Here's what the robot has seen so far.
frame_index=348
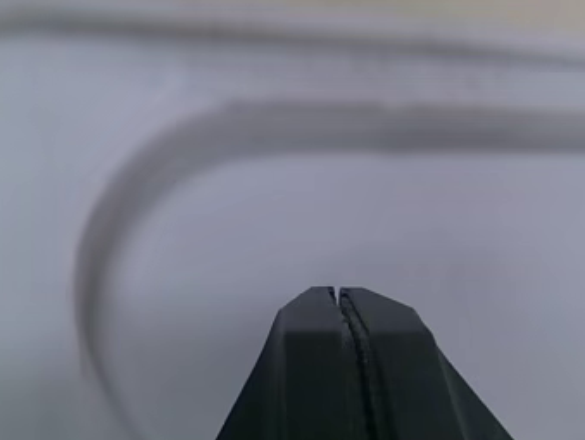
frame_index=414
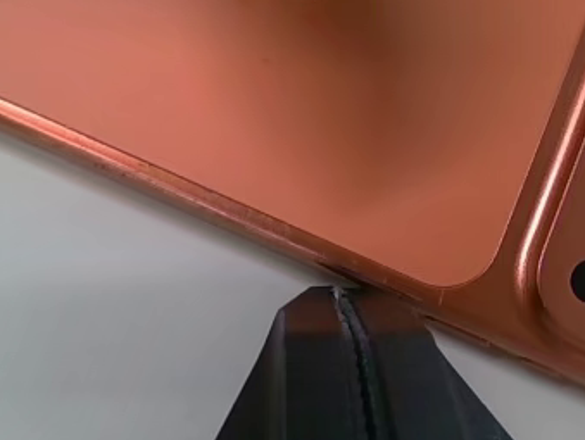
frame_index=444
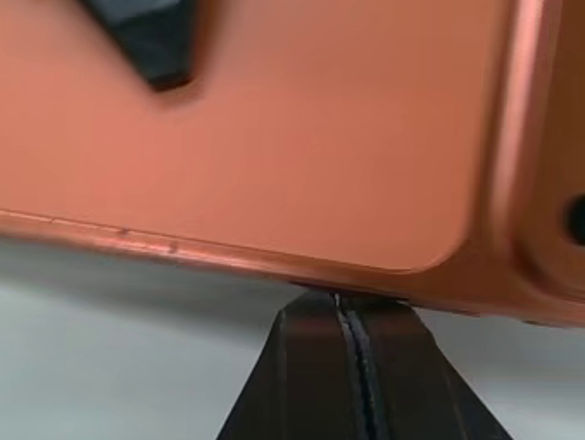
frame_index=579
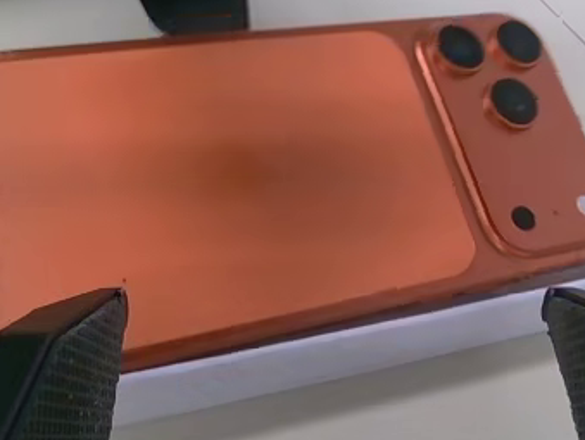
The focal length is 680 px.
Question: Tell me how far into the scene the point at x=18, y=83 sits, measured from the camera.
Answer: 15.8 cm.

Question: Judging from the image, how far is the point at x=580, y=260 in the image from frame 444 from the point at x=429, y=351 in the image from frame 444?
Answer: 2.2 cm.

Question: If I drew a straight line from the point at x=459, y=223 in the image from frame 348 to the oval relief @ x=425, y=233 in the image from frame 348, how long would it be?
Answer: 0.8 cm.

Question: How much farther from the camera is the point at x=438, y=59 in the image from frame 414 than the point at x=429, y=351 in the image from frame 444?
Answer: 2.4 cm.

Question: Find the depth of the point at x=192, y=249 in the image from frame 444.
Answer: 8.6 cm.

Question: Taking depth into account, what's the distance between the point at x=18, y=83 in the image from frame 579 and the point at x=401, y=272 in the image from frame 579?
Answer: 9.9 cm.

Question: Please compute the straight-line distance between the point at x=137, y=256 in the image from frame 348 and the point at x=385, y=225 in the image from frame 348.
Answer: 4.2 cm.

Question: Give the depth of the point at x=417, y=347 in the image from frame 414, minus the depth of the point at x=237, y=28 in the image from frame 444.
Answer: -2.3 cm.

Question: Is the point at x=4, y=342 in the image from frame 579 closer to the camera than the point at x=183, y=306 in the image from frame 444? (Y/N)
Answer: Y.

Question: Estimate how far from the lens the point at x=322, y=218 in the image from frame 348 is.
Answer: 11.2 cm.

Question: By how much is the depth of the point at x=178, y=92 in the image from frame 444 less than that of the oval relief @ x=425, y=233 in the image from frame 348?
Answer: 2.4 cm.

